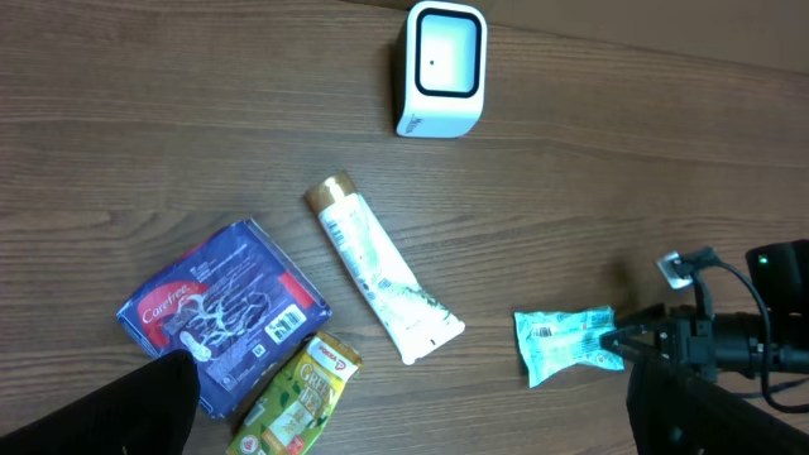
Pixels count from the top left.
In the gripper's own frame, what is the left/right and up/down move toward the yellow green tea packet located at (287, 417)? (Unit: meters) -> left by 0.105 meters, then down by 0.237 meters
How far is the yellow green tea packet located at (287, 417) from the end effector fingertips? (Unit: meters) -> 0.316 meters
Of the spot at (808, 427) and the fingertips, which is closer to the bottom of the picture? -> the spot at (808, 427)
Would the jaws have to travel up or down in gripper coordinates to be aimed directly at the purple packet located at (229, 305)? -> down
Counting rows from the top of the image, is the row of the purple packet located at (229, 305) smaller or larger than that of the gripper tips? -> smaller
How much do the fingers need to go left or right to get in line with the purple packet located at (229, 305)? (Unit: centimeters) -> left by 15.0 centimeters
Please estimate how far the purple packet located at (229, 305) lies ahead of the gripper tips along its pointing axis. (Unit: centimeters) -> 21.2 centimeters
